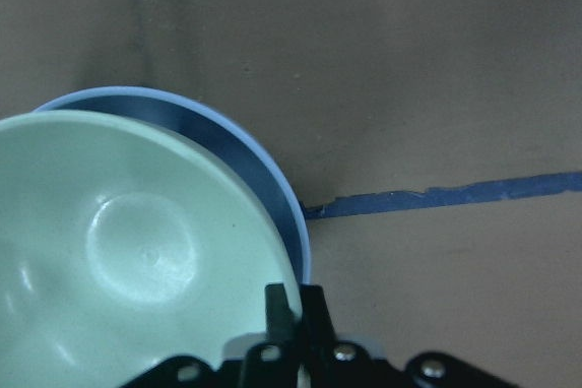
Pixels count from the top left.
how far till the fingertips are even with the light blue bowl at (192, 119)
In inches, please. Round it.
2

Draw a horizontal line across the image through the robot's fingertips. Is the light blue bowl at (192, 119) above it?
yes

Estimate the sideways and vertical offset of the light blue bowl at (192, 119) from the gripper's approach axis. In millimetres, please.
left by 42, up by 65

